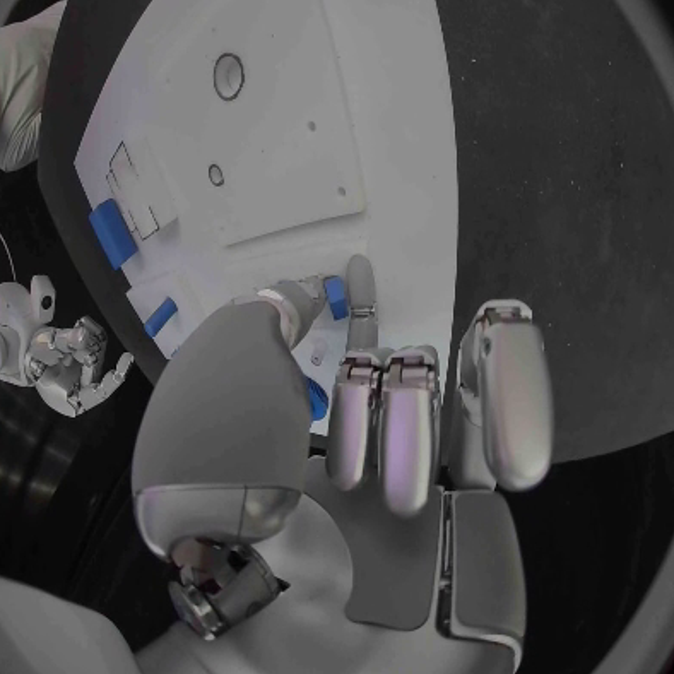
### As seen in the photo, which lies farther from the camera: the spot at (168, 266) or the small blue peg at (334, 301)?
spot at (168, 266)

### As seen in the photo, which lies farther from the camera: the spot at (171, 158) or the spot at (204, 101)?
spot at (171, 158)

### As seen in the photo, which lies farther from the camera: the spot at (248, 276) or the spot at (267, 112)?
spot at (248, 276)

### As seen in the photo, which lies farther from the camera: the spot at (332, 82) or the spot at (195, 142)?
spot at (195, 142)

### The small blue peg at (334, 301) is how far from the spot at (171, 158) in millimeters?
149

